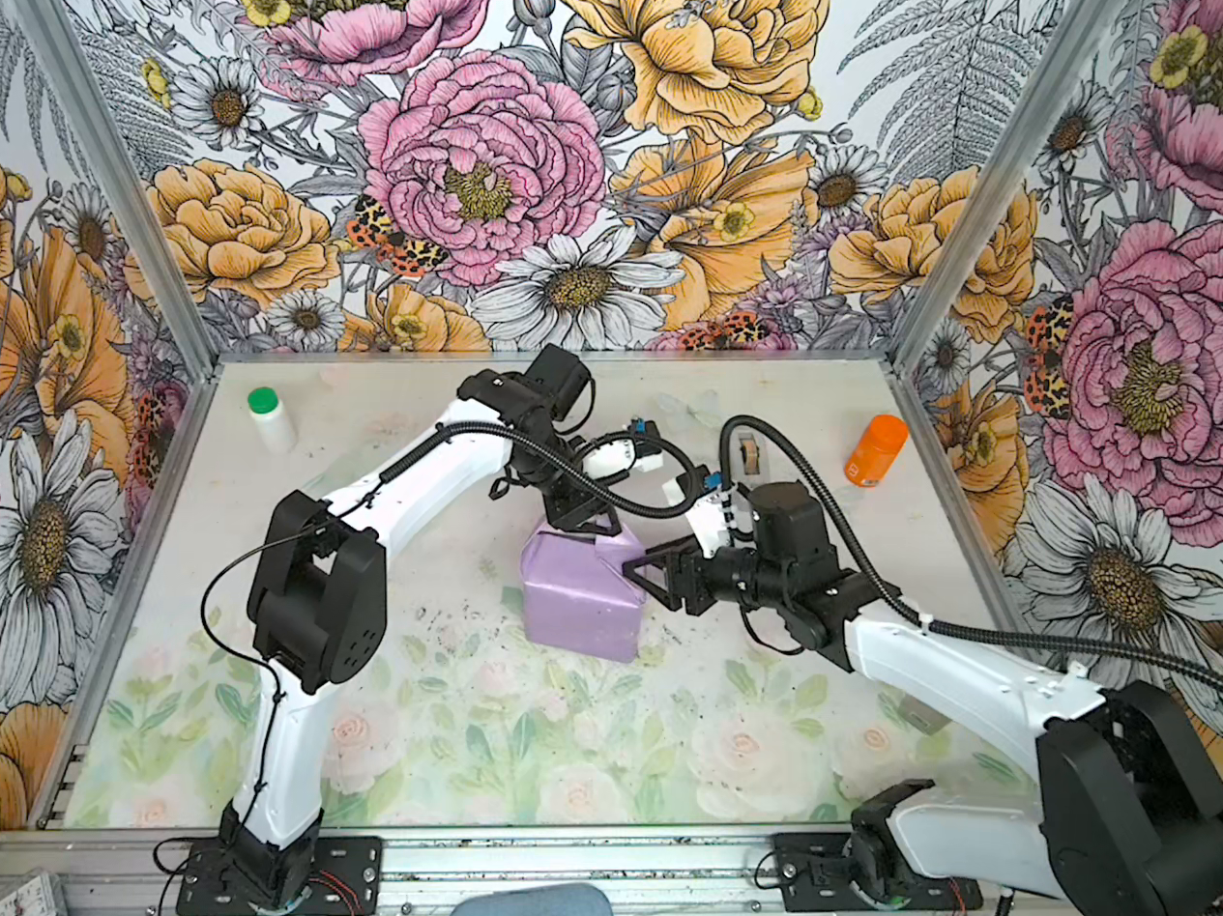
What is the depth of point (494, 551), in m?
1.02
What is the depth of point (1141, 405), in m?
0.81
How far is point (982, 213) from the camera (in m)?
1.05
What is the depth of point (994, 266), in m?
1.06
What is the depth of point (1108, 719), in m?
0.47
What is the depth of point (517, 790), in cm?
81.0
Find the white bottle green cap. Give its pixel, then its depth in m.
(269, 415), 1.057 m
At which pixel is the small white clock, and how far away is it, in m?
(33, 909), 0.714 m
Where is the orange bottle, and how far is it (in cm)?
(879, 444), 102.0 cm
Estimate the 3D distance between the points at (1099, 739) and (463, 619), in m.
0.66
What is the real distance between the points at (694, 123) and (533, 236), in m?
0.28
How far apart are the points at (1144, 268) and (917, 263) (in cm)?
36.5
